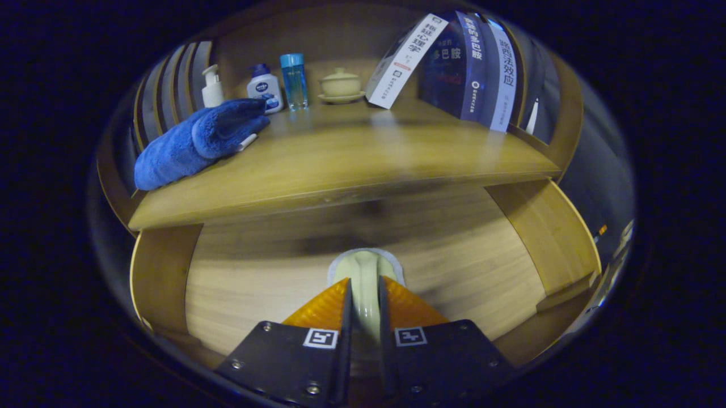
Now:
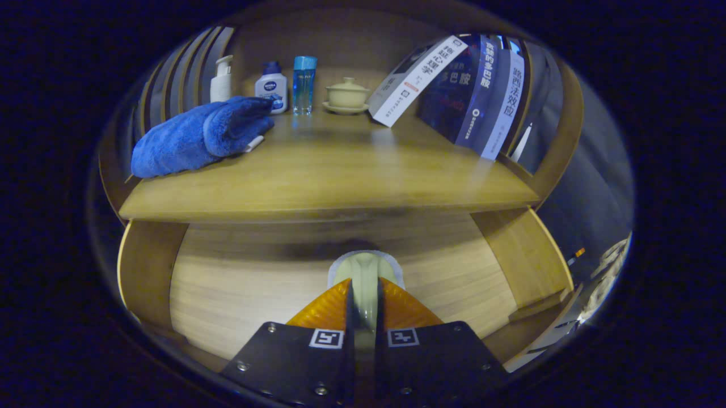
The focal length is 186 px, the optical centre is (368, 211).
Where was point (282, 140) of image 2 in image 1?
[277, 135]
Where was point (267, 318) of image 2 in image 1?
[276, 317]
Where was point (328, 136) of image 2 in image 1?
[322, 124]
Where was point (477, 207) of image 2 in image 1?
[495, 179]
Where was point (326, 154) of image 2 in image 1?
[319, 141]
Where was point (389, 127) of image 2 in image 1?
[388, 108]
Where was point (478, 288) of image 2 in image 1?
[505, 274]
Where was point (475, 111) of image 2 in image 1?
[474, 83]
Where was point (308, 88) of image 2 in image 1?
[300, 83]
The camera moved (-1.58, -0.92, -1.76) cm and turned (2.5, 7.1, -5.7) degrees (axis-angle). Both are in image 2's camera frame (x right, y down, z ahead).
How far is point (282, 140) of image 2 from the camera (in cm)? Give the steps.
In image 1: (277, 135)
Lens distortion: too large to triangulate
Estimated depth: about 18.5 cm
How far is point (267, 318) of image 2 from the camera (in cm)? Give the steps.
In image 1: (276, 317)
Lens distortion: too large to triangulate
Estimated depth: about 14.0 cm
